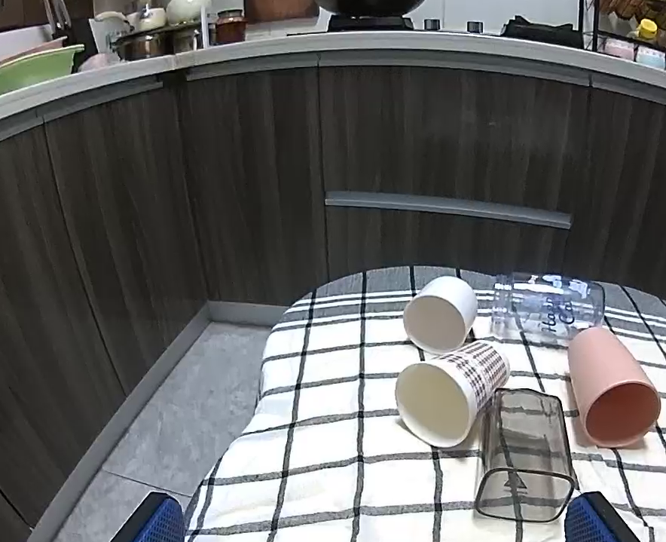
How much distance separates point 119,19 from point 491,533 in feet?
5.93

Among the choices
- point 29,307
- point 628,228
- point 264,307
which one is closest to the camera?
point 29,307

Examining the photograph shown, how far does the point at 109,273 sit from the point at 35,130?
37.6cm

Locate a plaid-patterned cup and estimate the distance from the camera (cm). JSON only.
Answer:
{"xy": [448, 389], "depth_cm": 33.6}

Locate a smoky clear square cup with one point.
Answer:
(523,457)

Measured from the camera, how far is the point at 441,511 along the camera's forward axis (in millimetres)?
295

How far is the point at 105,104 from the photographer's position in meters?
0.87

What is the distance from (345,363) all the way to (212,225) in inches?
35.84

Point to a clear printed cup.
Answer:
[550, 313]

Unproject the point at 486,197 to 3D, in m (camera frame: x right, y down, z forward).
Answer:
(0.350, -0.179, 1.030)

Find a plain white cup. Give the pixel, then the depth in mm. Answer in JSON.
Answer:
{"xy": [441, 313], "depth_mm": 450}

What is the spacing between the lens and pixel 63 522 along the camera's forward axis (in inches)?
30.12

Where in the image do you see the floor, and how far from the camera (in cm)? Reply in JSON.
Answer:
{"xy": [154, 411], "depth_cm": 110.6}

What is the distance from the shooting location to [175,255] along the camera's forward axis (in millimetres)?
1209

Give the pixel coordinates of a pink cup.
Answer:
[610, 389]

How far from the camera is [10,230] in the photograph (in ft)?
2.20

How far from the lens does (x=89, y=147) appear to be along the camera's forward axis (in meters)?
0.85

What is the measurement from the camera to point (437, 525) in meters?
0.28

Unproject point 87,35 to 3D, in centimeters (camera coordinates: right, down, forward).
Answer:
(-81.6, -82.5, 124.4)

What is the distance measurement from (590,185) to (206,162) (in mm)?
947

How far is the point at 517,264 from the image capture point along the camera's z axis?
3.521 feet

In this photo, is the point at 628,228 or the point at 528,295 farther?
the point at 628,228

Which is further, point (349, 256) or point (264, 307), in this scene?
point (264, 307)
